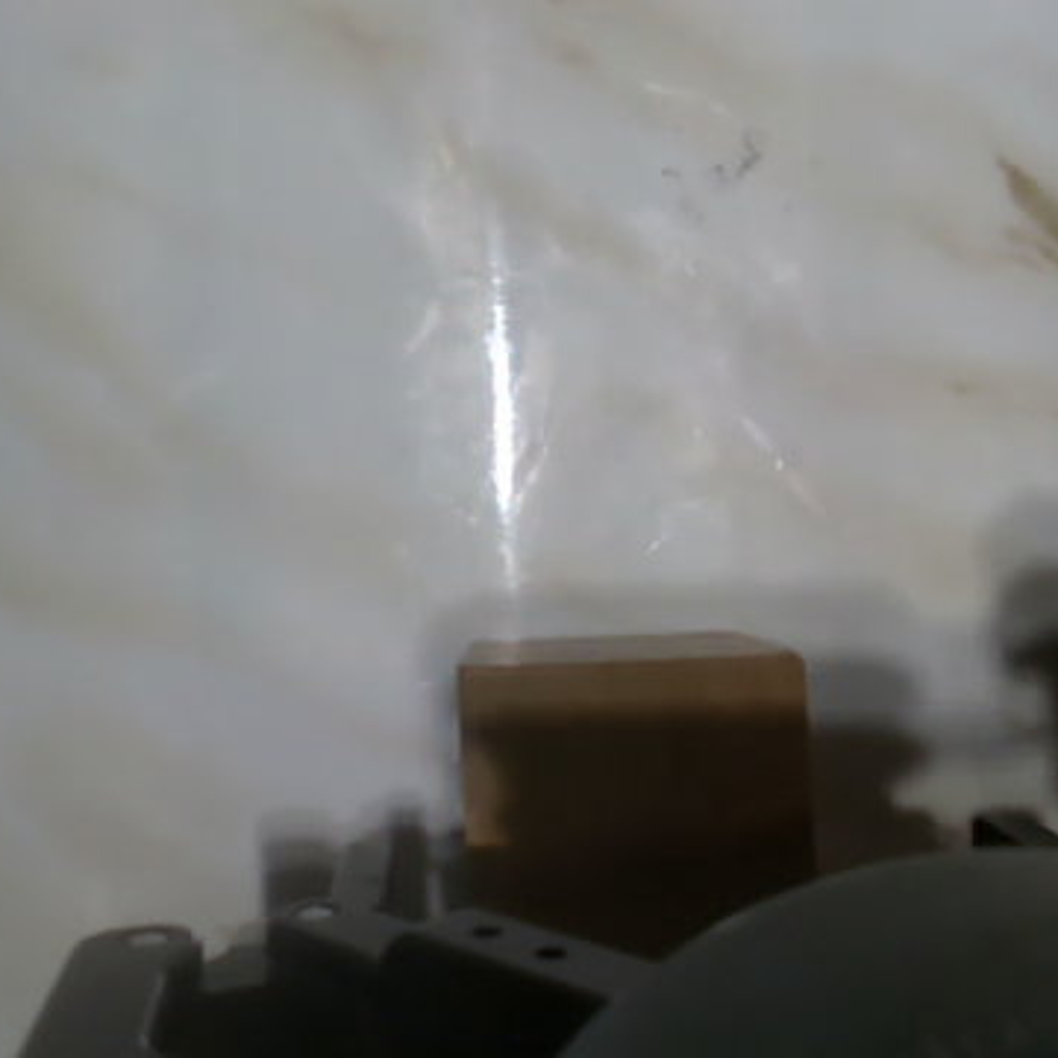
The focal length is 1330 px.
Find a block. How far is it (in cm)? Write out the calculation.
Pixel: (633, 736)
Endpoints: (465, 803), (809, 791)
Size in the image = √((809 − 465)² + (803 − 791)²) = 344 px
True size ≈ 5.6 cm
Depth = focal length × true size ÷ size in the image = 1330 × 5.6 ÷ 344 = 21.7 cm
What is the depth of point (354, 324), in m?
0.282
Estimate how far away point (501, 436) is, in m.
0.280
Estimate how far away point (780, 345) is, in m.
0.277
